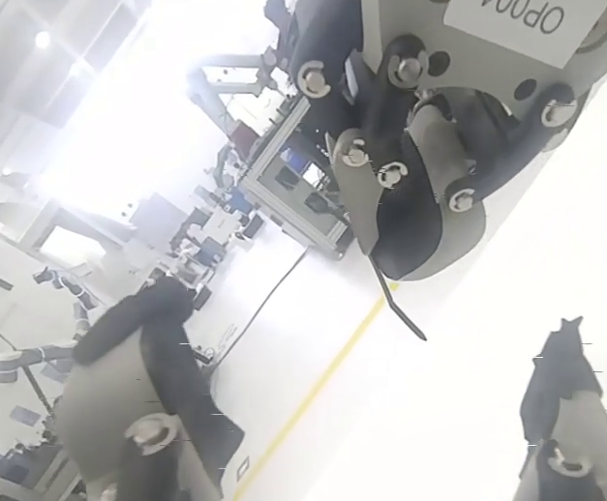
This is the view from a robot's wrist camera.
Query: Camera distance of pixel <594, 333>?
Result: The depth is 0.30 m.
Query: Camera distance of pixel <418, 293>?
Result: The depth is 1.92 m.
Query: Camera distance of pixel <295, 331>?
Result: The depth is 3.08 m.
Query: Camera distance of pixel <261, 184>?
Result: The depth is 2.94 m.
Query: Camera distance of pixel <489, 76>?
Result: The depth is 0.11 m.
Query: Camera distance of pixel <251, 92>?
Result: The depth is 3.46 m.
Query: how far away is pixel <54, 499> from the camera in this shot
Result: Approximately 3.25 m.
